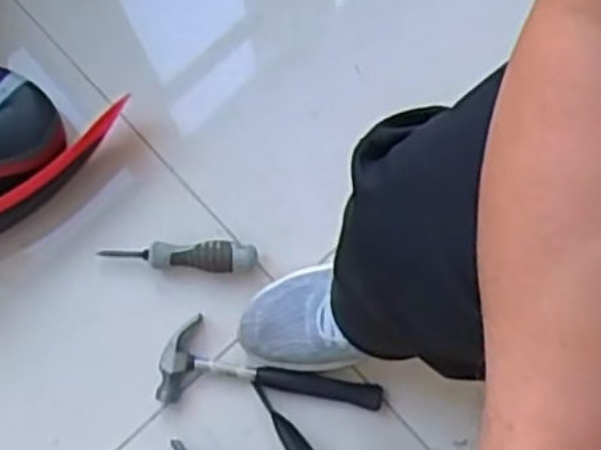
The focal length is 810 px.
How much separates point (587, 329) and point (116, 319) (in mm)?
626

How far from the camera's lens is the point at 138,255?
838 mm

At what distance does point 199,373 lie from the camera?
82.2 cm

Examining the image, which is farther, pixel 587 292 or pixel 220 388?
pixel 220 388

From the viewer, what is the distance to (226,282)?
844mm

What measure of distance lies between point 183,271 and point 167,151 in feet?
0.411

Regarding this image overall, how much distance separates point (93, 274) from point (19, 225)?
0.090m

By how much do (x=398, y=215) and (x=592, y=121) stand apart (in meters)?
0.110

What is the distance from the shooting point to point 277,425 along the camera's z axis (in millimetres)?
806

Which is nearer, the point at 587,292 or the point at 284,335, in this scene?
the point at 587,292

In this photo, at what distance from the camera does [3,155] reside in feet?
2.572

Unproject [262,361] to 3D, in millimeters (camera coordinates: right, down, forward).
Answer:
(-39, 137, 817)

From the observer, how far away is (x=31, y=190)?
791mm

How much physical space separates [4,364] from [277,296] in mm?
292

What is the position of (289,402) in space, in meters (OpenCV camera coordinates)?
(-0.011, 0.179, 0.822)

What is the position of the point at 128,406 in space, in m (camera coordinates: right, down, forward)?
(-0.175, 0.185, 0.828)

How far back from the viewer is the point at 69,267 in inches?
32.99

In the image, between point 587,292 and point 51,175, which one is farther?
point 51,175

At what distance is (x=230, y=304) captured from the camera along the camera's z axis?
83.9cm

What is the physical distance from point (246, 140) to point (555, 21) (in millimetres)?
613

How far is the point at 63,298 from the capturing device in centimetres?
84.0
